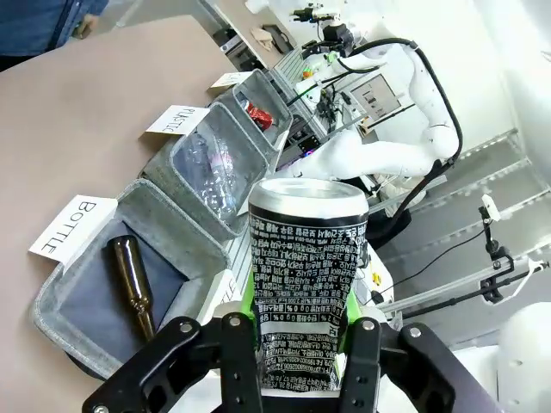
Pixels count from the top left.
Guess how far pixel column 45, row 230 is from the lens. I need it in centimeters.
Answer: Roughly 39.4 cm
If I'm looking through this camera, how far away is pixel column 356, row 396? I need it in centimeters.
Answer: Roughly 7.4 cm
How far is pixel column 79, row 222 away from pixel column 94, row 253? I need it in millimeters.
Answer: Roughly 81 mm
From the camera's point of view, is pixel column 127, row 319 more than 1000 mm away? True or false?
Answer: False
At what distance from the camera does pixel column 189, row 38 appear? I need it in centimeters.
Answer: Roughly 84.0 cm
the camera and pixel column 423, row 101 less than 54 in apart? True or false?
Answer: True
